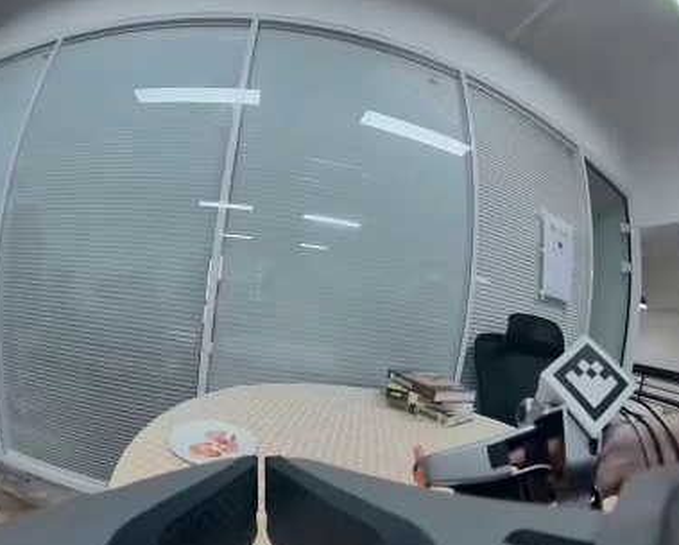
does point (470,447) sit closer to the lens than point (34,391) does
Yes.
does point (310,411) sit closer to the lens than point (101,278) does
Yes.
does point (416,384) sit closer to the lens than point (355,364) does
Yes.
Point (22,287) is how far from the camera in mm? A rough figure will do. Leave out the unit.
653
